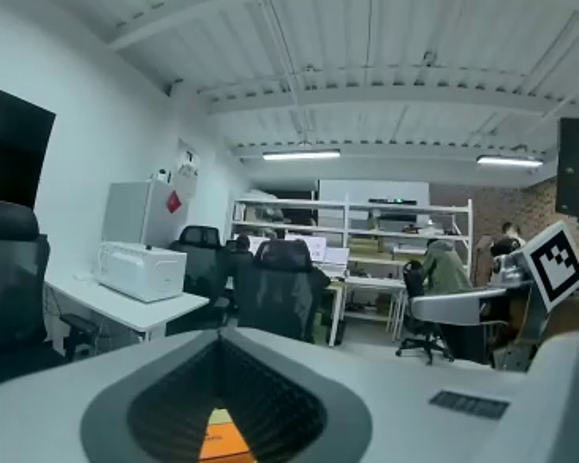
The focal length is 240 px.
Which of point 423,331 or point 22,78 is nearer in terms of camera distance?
point 22,78

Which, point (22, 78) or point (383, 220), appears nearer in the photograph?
point (22, 78)

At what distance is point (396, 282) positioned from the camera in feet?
15.024

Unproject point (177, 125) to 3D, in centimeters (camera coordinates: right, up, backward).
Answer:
(-162.4, 160.7, -308.8)

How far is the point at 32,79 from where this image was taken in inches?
41.44

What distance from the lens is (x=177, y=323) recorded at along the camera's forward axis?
179.6cm

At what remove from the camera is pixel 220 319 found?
76.71 inches

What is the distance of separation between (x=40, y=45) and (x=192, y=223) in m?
3.249

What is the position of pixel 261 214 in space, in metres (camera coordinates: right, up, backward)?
(-0.725, 0.463, -6.374)

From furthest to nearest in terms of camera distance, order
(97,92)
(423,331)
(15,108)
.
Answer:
(423,331) → (97,92) → (15,108)

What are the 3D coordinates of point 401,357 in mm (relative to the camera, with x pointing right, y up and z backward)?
(1786, -1945, -3557)

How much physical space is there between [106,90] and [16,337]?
266.3 centimetres

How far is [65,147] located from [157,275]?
1725mm

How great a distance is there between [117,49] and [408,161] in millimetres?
6583

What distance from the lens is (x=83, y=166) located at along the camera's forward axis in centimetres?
177.4

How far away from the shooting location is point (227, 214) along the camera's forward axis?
570.9 cm

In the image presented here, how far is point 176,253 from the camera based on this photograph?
1487 mm

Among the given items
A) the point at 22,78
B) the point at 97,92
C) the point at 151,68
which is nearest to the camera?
the point at 22,78

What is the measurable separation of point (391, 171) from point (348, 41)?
413.5 centimetres

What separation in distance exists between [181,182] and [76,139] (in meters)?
1.690

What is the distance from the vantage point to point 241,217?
6111 millimetres

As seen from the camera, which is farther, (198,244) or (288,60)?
(288,60)

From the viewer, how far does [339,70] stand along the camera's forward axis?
10.024ft
